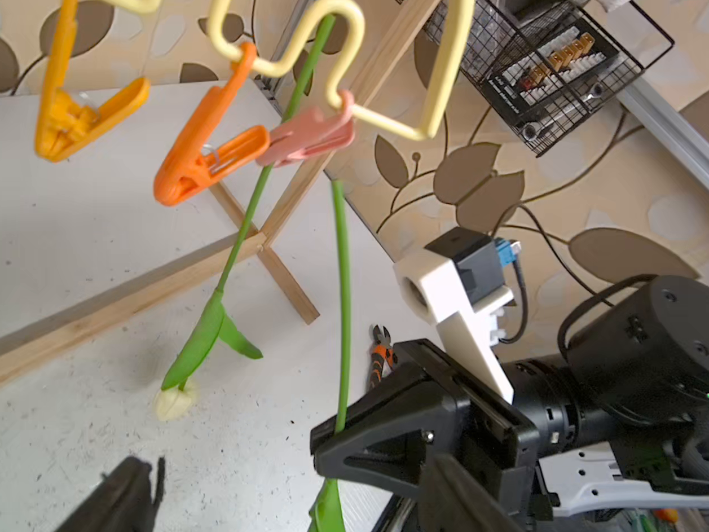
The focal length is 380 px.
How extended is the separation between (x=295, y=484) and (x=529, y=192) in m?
0.563

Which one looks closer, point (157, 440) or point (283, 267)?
point (157, 440)

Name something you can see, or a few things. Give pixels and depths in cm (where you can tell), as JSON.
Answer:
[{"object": "pink clip", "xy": [313, 138], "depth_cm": 16.9}, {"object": "empty orange clip", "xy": [201, 171]}, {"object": "clothes hanger", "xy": [450, 18]}]

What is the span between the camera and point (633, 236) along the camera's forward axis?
644 mm

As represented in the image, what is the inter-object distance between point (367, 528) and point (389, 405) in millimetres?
347

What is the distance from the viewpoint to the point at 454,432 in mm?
203

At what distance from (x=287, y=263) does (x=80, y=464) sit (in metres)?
0.361

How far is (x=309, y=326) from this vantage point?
0.557 metres

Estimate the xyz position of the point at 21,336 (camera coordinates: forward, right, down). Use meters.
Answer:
(0.329, -0.335, 0.067)

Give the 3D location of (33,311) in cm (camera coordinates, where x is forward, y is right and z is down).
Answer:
(34.5, -33.8, 4.5)

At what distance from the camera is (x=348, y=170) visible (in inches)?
33.64

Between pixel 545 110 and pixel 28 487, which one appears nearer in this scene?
pixel 28 487

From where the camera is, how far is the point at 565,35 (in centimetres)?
53.7

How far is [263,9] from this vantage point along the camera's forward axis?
2.272ft

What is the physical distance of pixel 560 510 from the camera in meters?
0.371

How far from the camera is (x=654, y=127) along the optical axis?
1.846 feet

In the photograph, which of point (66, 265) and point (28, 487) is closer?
point (28, 487)

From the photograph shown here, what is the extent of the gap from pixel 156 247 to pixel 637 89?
0.659m
